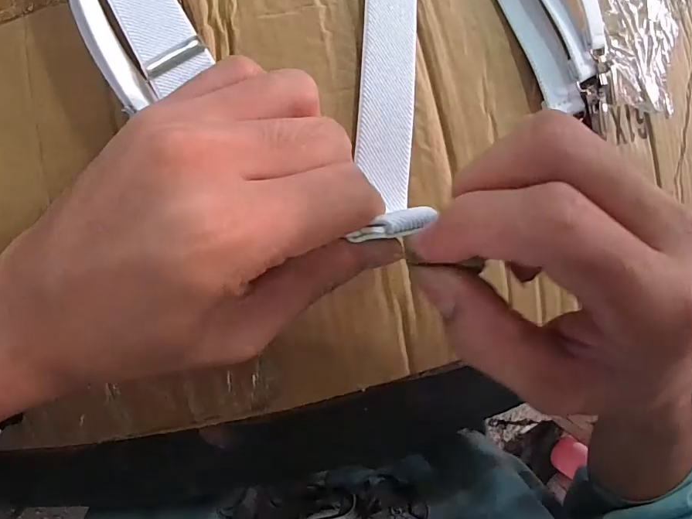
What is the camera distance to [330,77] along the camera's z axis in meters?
0.19

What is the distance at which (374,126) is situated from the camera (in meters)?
0.20

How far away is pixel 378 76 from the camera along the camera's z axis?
19.1 centimetres

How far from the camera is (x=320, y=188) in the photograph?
118mm

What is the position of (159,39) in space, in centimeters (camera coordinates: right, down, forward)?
(-7.2, -8.5, 16.0)

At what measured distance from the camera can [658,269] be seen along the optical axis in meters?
0.10

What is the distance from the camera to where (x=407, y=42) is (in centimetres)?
19.3

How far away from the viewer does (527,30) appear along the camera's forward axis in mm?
204

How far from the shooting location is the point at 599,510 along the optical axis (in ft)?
0.82

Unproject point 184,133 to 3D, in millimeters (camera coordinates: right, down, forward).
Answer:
(-37, -29, 103)

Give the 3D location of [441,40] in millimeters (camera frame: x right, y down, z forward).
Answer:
(46, -100, 201)

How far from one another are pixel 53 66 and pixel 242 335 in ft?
0.46

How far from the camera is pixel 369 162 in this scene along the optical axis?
0.647 ft
